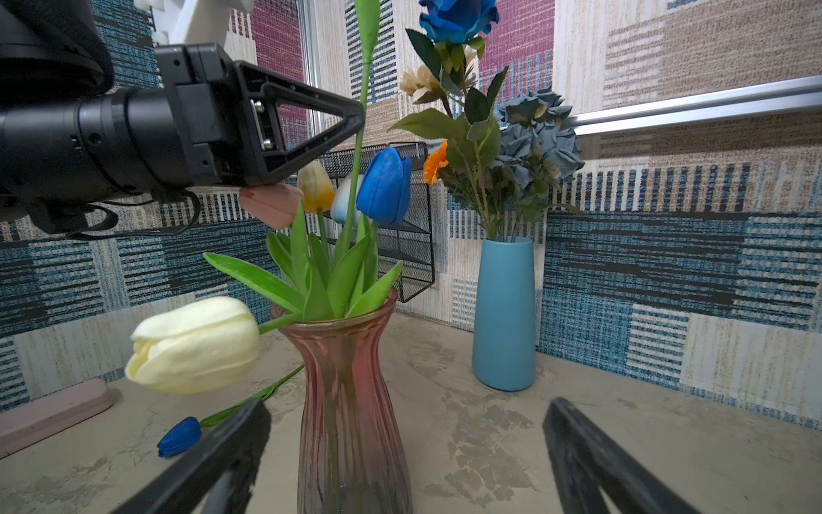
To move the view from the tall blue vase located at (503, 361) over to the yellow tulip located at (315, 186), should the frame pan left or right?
left
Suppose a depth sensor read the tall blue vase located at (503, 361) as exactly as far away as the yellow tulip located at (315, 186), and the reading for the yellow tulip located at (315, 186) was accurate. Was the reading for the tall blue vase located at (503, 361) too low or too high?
too low
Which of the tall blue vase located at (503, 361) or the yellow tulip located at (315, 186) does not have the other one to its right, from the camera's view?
the tall blue vase
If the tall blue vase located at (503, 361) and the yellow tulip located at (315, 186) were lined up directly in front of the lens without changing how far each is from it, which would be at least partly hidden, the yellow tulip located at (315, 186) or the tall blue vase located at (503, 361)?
the tall blue vase
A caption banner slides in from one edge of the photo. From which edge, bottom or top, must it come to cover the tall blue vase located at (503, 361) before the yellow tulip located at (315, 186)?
bottom
